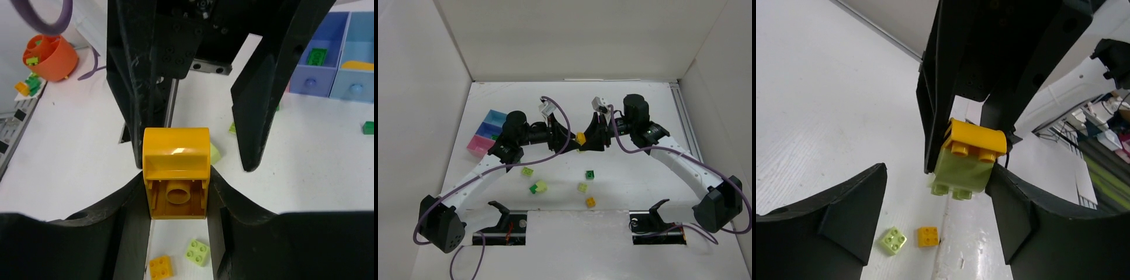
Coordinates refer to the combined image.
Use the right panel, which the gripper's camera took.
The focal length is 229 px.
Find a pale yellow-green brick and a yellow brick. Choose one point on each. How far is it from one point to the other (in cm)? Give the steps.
Pale yellow-green brick: at (959, 172), depth ≈ 13.5 cm
Yellow brick: at (976, 140), depth ≈ 12.2 cm
Gap in the image plane ≈ 2.0 cm
Depth gap = 13.5 − 12.2 = 1.3 cm
Total distance = √(gap in the image plane² + depth gap²) = √(2.0² + 1.3²) = 2.4 cm
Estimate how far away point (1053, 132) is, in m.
0.93
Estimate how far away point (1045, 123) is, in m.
0.77
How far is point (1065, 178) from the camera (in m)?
0.80
